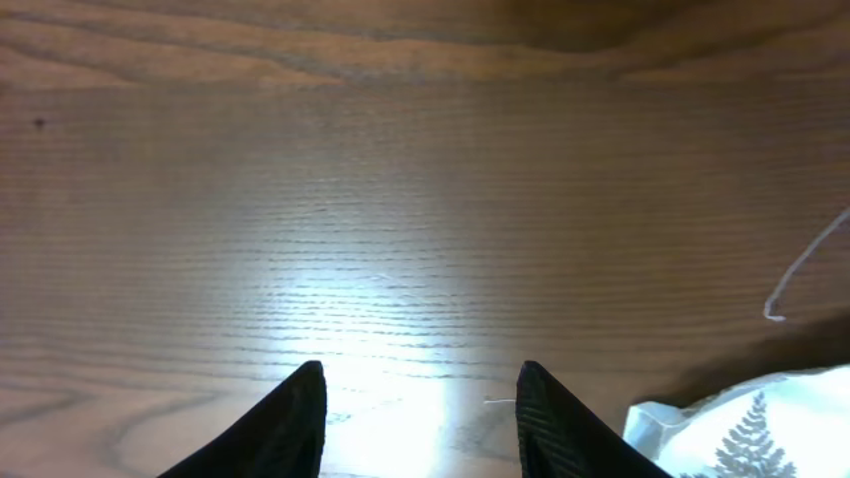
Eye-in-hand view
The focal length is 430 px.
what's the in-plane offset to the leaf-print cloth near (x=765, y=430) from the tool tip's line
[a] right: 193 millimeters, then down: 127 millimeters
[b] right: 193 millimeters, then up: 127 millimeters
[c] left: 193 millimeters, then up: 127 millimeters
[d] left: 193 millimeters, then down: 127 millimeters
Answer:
a
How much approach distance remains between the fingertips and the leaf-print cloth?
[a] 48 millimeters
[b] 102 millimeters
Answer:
b
